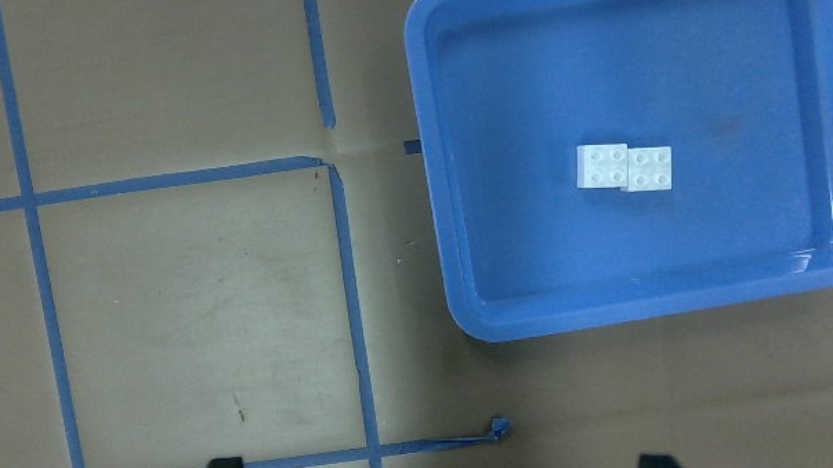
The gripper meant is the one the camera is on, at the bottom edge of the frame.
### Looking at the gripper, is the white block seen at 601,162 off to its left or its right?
In this image, the white block seen at 601,162 sits on the gripper's right.

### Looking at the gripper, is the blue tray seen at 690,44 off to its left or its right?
In this image, the blue tray seen at 690,44 sits on the gripper's right.

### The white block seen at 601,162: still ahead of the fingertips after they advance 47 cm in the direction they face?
No.

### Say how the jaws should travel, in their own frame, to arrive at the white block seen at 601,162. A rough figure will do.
The hand-frame displacement from the fingertips to the white block seen at 601,162 is 14 cm right, 7 cm up and 33 cm forward.

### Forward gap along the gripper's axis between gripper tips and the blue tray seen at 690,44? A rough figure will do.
Only counting the approach direction, the blue tray seen at 690,44 is forward of the fingertip plane by 35 cm.

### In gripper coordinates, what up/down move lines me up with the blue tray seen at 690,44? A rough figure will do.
The up/down move of the end effector in its own frame that lines it up with the blue tray seen at 690,44 is 16 cm up.

